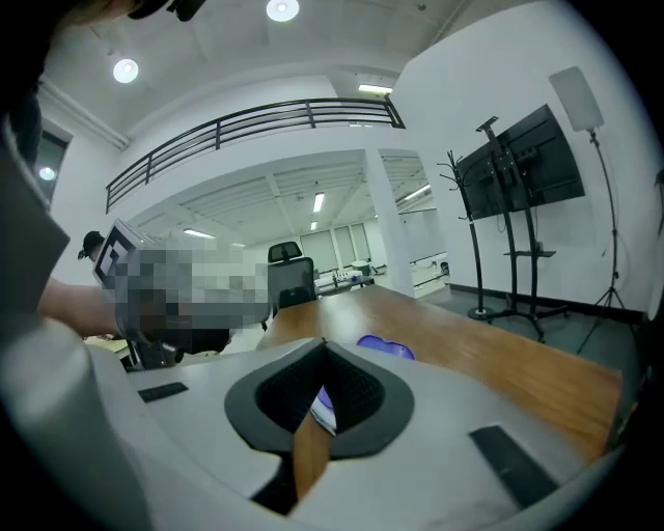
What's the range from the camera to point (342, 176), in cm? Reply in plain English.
Seen from the camera, point (342, 176) lies at a depth of 302.9 centimeters.
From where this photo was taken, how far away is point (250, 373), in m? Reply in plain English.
From the lens, point (250, 373) is about 0.064 meters away.
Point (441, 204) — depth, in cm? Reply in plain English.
In this image, the depth of point (441, 204) is roughly 192.3 centimeters.
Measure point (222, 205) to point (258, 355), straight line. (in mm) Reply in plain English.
Point (222, 205) and point (258, 355) sit about 3644 millimeters from each other.
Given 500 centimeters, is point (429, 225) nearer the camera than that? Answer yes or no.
Yes.
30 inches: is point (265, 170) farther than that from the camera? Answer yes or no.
Yes.
